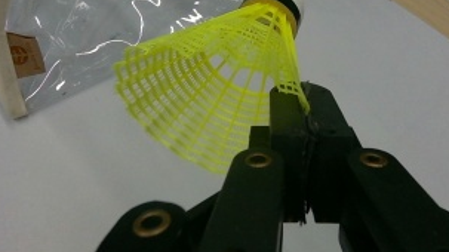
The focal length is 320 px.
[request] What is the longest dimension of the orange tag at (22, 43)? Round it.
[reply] Roughly 3 cm.
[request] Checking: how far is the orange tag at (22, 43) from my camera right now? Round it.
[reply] Estimated at 22 cm.
